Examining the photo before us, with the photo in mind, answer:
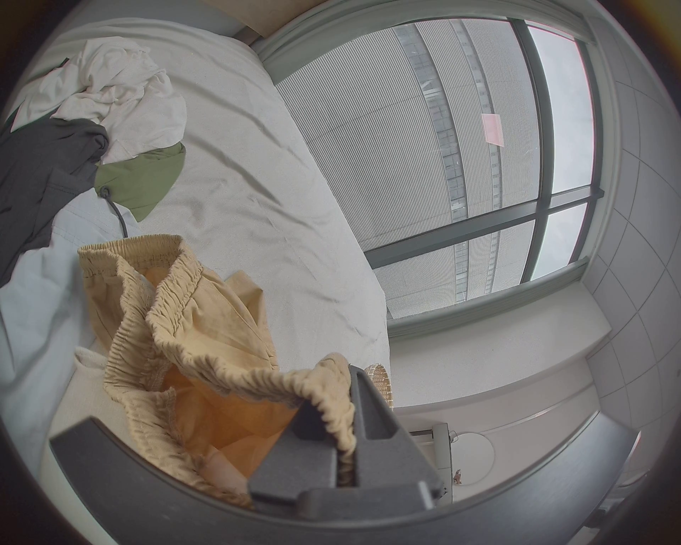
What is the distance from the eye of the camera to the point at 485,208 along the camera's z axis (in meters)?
1.168

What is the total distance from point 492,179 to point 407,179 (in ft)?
2.265

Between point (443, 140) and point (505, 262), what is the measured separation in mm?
1268

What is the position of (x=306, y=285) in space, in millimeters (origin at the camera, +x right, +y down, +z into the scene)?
(-92, 33, 495)

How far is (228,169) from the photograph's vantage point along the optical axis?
0.319 m

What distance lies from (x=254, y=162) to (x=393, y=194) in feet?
3.428

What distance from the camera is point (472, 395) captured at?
1.328 metres

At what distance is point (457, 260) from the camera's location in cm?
144.1

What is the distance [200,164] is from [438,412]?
296.0cm

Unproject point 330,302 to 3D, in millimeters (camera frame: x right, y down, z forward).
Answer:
(-33, 96, 603)

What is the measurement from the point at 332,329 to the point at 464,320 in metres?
1.823

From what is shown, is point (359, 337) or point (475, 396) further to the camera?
point (475, 396)

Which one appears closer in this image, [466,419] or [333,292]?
[333,292]

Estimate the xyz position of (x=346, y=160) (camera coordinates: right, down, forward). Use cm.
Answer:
(3.6, -72.8, 108.5)

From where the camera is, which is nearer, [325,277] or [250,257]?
[250,257]

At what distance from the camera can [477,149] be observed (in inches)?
36.22

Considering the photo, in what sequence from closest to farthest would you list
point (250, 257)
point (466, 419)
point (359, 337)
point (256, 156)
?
point (250, 257)
point (256, 156)
point (359, 337)
point (466, 419)

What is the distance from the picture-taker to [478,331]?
1662mm

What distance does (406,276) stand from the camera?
5.210ft

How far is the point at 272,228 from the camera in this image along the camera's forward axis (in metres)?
0.421

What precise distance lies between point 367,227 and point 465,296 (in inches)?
51.24

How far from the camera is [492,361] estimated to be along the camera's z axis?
1.403 meters

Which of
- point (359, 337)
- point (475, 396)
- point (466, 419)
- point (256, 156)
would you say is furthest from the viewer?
point (466, 419)
